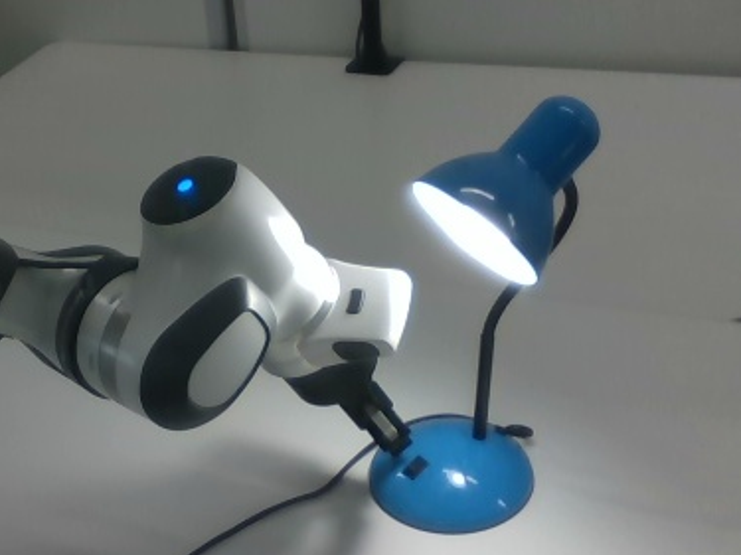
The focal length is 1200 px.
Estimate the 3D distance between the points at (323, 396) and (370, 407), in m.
0.04
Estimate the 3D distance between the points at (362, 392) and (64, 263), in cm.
24.9
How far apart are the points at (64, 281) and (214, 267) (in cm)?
12.1
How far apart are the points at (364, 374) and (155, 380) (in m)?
0.21
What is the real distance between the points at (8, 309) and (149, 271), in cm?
10.4
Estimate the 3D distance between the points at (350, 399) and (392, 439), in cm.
4.6
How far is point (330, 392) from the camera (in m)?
0.91
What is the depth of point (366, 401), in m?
0.92
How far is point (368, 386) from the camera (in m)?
0.92
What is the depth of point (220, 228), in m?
0.77
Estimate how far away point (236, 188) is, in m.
0.77
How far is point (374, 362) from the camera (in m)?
0.92
